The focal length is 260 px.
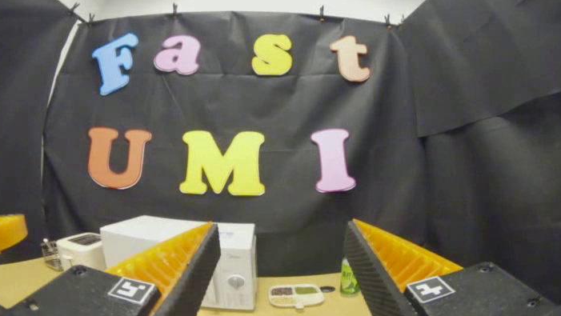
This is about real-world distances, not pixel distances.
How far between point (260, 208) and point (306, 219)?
19.3 cm

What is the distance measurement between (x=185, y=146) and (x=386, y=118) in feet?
2.97

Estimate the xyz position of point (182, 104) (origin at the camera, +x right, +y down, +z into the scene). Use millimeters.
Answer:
(-440, -263, 1058)

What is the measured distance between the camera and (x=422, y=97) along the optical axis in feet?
3.27

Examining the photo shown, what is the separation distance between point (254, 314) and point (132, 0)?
8.063ft

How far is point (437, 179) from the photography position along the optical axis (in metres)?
0.90

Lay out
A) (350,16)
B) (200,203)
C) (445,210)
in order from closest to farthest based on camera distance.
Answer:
(445,210) < (200,203) < (350,16)

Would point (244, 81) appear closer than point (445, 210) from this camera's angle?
No

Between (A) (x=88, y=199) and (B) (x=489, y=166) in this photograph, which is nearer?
(B) (x=489, y=166)

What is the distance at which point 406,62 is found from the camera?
1097 millimetres

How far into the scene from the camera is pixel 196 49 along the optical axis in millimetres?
1071

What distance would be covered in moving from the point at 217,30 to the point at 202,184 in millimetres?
854

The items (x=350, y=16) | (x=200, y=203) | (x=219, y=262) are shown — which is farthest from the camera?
(x=350, y=16)

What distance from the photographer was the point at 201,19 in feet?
3.55

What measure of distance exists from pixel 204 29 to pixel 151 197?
0.95 m

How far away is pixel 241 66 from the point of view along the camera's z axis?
1099 mm

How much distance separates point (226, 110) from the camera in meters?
1.08

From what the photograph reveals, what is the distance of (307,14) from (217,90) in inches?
27.08

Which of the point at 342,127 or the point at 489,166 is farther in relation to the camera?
the point at 342,127

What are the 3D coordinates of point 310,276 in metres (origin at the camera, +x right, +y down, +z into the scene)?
(0.114, 0.527, 0.889)

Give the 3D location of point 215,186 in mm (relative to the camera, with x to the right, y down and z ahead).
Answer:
(-268, 137, 1032)

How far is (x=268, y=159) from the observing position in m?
1.06

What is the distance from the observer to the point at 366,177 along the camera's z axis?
1.05m
